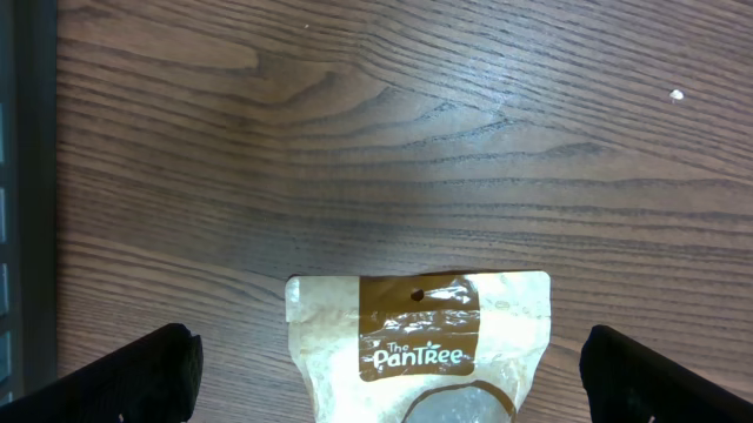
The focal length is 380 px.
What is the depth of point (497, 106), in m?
0.198
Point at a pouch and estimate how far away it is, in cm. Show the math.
Location: (419, 341)
Edge pixels: (289, 351), (546, 346)
Span in pixels = √((546 − 289)² + (351 − 346)²) = 257 px
Real span ≈ 15.5 cm
Depth = focal length × real span / span in pixels = 380 × 15.5 / 257 = 22.9 cm
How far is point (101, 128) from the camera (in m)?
0.199
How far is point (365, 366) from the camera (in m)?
0.223
